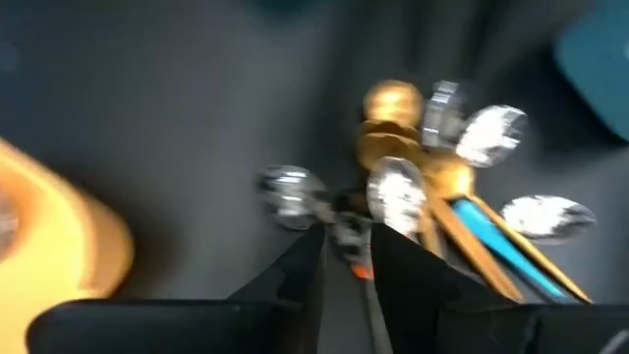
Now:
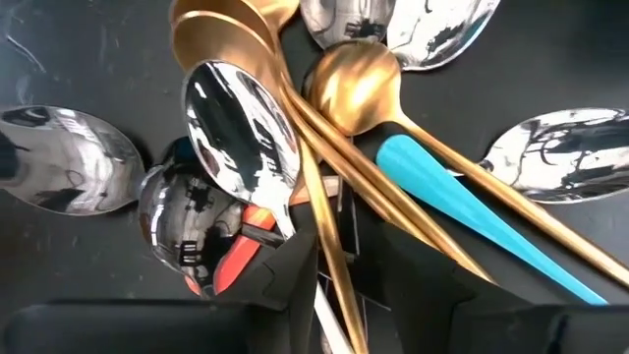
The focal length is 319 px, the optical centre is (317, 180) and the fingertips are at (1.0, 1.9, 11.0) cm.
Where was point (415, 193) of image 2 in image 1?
[475, 235]
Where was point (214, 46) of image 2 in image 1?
[391, 149]
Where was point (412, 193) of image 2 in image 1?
[474, 235]
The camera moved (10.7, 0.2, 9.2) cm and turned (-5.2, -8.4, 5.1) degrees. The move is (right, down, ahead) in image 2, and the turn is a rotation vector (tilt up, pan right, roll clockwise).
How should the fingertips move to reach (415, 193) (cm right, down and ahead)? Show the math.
In image 1: (475, 235)
Lens distortion: small
Without the rotation = (475, 235) rotated by (5.2, 8.4, -5.1) degrees = (540, 192)
Disparity in x = 540 − 415 = 125 px
Pixels from centre = 540 − 317 = 223 px
Depth = (focal length × move right − pixels from centre × move ahead) ÷ disparity = (319 × 10.7 − 223 × 9.2) ÷ 125 = (3413.3 − 2051.6) ÷ 125 = 1361.7 ÷ 125 = 10.9 cm
Right of the camera = (x − centre x) × depth ÷ focal length = (415 − 317) × 10.9 ÷ 319 = 3.3 cm
Down from the camera = (y − centre y) × depth ÷ focal length = (193 − 180) × 10.9 ÷ 319 = 0.4 cm
Offset = (right, down, depth) − fingertips = (3.3, 0.4, 10.9) − (1.0, 1.9, 11.0) = (2.3, -1.5, -0.1) cm
If I closed now, would that point be between the fingertips? maybe
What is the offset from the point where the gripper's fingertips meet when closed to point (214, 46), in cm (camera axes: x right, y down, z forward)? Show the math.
In image 1: (391, 149)
Lens distortion: small
Without the rotation = (391, 149) rotated by (5.2, 8.4, -5.1) degrees = (439, 108)
Disparity in x = 439 − 214 = 225 px
Pixels from centre = 439 − 317 = 122 px
Depth = (focal length × move right − pixels from centre × move ahead) ÷ disparity = (319 × 10.7 − 122 × 9.2) ÷ 225 = (3413.3 − 1122.4) ÷ 225 = 2290.9 ÷ 225 = 10.2 cm
Right of the camera = (x − centre x) × depth ÷ focal length = (214 − 317) × 10.2 ÷ 319 = -3.3 cm
Down from the camera = (y − centre y) × depth ÷ focal length = (46 − 180) × 10.2 ÷ 319 = -4.3 cm
Offset = (right, down, depth) − fingertips = (-3.3, -4.3, 10.2) − (1.0, 1.9, 11.0) = (-4.3, -6.2, -0.8) cm
If I closed now, would that point be between the fingertips? no
